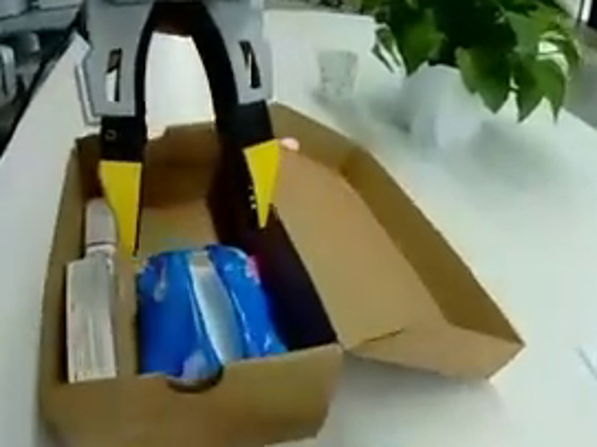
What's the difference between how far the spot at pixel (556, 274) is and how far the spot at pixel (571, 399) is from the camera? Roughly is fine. Roughly 14 cm.
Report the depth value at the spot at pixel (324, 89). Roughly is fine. Roughly 79 cm.
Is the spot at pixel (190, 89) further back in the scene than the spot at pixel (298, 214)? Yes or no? Yes.
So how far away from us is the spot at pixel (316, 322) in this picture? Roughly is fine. Roughly 26 cm.
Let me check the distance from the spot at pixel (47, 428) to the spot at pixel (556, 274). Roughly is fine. Roughly 49 cm.
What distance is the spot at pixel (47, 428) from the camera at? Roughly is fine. Roughly 25 cm.
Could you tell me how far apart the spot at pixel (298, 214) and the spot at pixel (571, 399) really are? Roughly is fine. Roughly 27 cm.
